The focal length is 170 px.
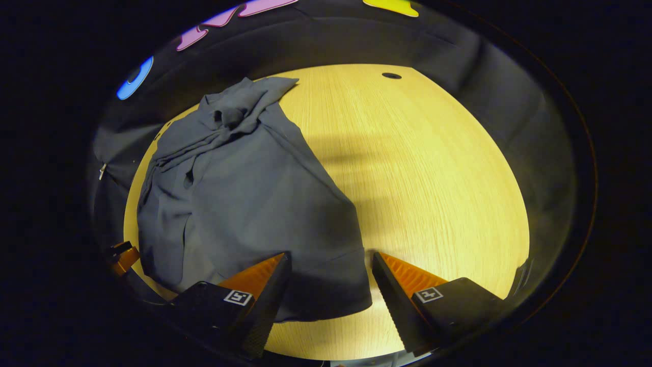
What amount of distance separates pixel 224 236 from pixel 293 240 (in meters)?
0.087

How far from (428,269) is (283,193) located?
0.609 ft

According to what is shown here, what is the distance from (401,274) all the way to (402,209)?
85 millimetres

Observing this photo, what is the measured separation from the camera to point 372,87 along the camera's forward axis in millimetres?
288

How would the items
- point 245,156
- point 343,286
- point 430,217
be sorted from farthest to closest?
point 245,156 → point 430,217 → point 343,286

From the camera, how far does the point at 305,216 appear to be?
164 mm

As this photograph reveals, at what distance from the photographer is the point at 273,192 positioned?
0.182 meters

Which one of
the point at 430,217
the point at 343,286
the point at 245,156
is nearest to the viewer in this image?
the point at 343,286

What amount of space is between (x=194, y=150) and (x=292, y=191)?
25.3 centimetres

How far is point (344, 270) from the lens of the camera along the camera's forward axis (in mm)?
133

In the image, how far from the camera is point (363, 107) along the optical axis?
9.86 inches

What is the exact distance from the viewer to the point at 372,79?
0.314m

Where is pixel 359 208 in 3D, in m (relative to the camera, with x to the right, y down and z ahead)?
(0.034, 0.024, 0.167)

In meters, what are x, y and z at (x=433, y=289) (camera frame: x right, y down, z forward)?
(0.061, 0.066, 0.060)

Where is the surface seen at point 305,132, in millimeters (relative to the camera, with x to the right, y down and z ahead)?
(-33, -95, 235)

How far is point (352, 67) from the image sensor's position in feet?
1.212

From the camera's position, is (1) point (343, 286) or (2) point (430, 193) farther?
(2) point (430, 193)

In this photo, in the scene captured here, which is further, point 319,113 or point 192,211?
point 319,113

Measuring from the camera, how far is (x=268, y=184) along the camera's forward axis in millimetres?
189

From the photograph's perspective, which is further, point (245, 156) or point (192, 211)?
point (245, 156)

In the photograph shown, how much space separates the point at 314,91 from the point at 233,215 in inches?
12.61

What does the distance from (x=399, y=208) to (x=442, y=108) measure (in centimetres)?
27.8

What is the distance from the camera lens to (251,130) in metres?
0.248
